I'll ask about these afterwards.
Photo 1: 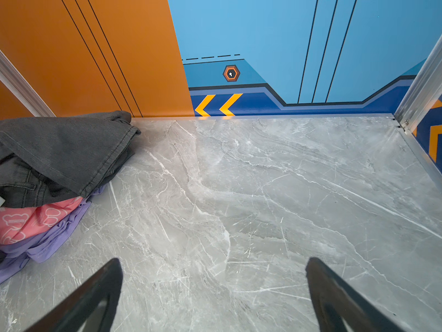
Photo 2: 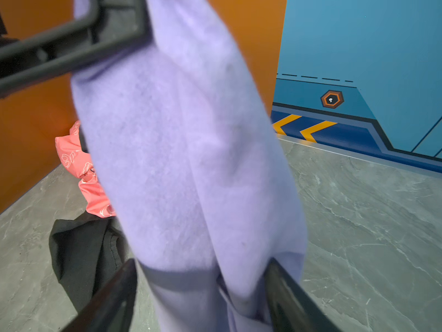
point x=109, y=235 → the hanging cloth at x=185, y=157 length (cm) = 43.5
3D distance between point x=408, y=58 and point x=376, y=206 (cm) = 26.7
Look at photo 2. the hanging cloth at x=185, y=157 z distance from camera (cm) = 6.7
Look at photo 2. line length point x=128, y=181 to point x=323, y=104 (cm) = 53.3
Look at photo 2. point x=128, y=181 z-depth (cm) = 6.8
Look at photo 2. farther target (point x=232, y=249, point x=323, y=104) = point x=323, y=104
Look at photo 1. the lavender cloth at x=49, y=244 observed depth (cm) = 35.7
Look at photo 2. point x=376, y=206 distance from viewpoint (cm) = 41.9
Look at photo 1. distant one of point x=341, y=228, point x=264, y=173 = point x=264, y=173
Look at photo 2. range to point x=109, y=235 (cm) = 39.8
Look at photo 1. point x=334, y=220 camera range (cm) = 34.2
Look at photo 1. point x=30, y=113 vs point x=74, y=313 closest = point x=74, y=313
